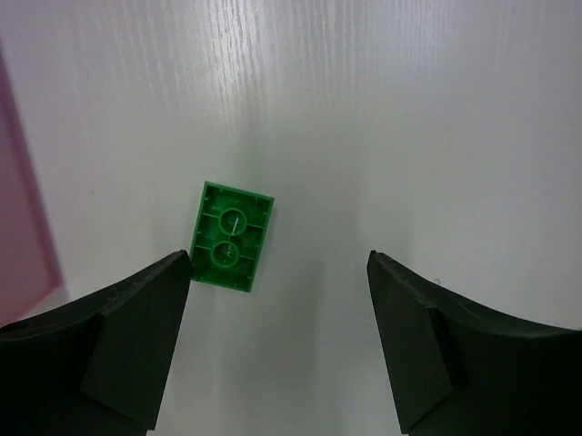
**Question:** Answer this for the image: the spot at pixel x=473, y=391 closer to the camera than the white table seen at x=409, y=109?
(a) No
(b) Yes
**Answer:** b

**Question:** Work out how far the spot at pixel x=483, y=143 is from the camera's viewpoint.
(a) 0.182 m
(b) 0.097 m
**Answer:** a

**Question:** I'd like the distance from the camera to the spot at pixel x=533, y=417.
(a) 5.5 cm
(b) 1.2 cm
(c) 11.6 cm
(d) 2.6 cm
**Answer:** a

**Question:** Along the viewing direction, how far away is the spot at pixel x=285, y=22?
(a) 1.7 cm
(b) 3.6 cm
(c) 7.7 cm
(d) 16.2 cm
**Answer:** d

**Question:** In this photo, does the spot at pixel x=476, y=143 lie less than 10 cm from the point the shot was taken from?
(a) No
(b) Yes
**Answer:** a

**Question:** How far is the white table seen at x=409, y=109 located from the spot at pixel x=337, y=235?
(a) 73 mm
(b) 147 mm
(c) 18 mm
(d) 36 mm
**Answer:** a

